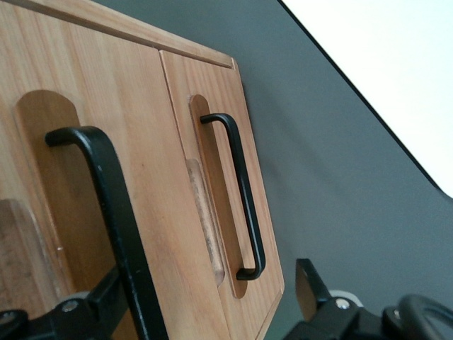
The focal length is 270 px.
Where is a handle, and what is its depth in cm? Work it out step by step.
Location: (92, 141)
Edges: (71, 127), (163, 319)
Apparent span = √((163 - 71)² + (319 - 127)²) = 213 px
Physical span ≈ 10.5 cm
Depth = focal length · physical span / apparent span = 270 · 10.5 / 213 = 13.3 cm
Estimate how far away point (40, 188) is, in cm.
12.8
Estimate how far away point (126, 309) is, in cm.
12.8
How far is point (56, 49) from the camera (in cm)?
14.8
